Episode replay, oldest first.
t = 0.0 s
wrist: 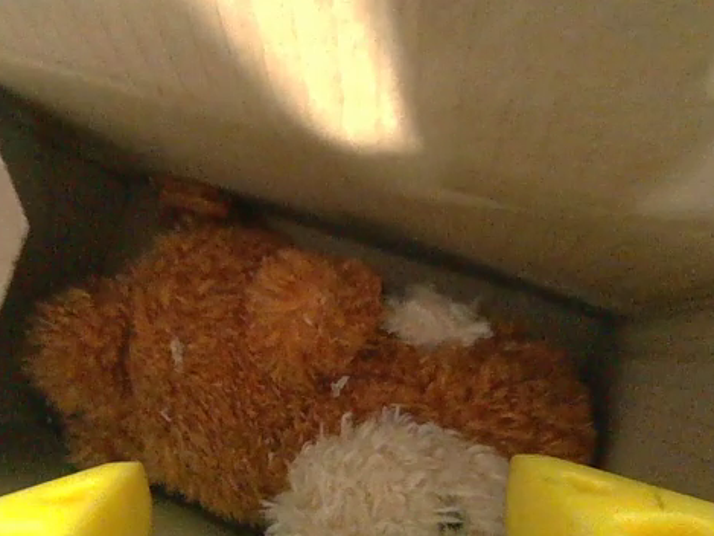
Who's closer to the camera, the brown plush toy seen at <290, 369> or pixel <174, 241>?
the brown plush toy seen at <290, 369>
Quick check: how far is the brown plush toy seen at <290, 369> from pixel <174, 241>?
62 mm
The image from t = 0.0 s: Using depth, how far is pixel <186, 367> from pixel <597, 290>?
122 mm or so.
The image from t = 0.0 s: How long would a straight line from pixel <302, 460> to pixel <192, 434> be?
Roughly 38 mm.
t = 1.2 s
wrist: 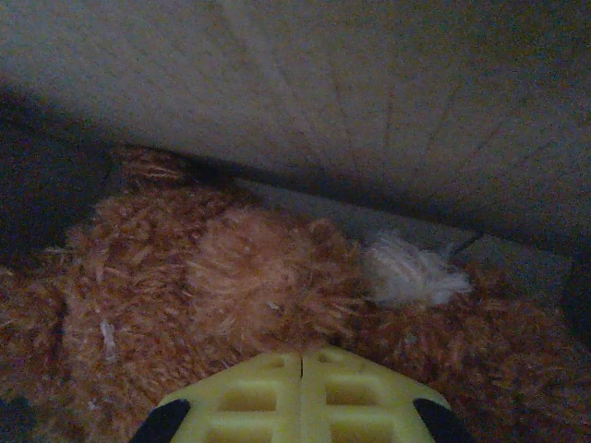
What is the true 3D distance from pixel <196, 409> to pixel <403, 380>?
40 mm
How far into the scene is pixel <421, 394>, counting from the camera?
Its depth is about 67 mm.
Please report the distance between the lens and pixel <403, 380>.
Its depth is about 72 mm.
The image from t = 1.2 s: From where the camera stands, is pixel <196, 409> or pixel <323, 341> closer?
That would be pixel <196, 409>.
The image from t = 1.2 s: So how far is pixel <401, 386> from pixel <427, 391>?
Around 5 mm, point to point.
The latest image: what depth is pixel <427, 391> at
About 68 mm.
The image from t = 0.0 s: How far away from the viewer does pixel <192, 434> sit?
Close to 179 mm.
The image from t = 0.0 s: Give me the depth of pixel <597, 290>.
173 mm from the camera.
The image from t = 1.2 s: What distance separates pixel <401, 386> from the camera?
70 mm or so.
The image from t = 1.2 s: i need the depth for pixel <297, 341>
About 86 mm.
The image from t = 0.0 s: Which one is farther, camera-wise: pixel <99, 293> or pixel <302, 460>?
That would be pixel <99, 293>.
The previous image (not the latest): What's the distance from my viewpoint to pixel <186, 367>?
Depth: 177 mm.
